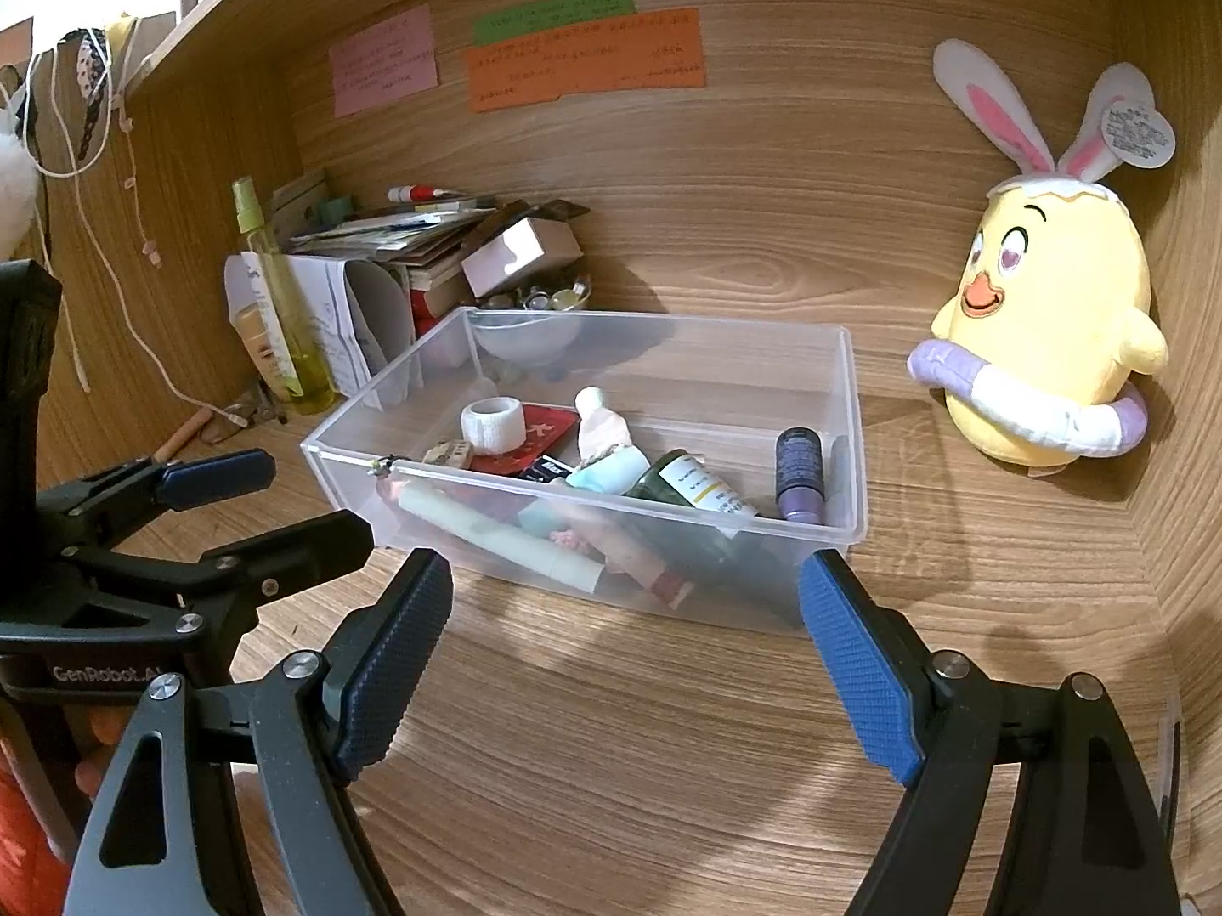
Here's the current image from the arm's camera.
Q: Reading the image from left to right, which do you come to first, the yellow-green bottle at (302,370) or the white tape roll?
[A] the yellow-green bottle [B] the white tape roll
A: A
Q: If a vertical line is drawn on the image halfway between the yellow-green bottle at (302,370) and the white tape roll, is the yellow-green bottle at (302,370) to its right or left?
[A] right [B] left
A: B
